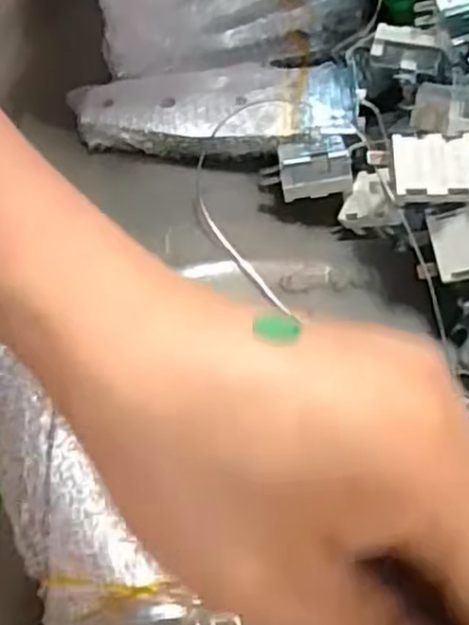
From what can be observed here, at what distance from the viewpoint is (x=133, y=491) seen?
6.12 inches

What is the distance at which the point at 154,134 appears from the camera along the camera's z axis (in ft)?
1.293

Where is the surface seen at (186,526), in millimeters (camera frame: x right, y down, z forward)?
(-10, 39, 151)

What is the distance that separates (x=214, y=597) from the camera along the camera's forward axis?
0.506 ft

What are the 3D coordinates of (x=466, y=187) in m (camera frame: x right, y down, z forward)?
(0.101, -0.056, 0.322)

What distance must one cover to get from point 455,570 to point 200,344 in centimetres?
6.2

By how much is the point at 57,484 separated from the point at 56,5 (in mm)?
396

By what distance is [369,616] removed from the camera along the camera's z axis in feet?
0.516

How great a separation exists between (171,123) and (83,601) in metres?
0.243

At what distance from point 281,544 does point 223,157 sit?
28.1 cm

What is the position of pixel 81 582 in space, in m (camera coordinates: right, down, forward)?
(-0.048, 0.082, 0.249)

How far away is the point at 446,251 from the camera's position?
0.330 m

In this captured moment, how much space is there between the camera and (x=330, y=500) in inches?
5.62

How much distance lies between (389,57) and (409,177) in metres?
0.079

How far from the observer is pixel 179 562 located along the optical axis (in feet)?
0.509

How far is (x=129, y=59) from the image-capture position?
0.418 m

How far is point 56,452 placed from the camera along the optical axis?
28.0 cm

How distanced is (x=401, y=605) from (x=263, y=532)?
3.4cm

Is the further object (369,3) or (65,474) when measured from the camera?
(369,3)
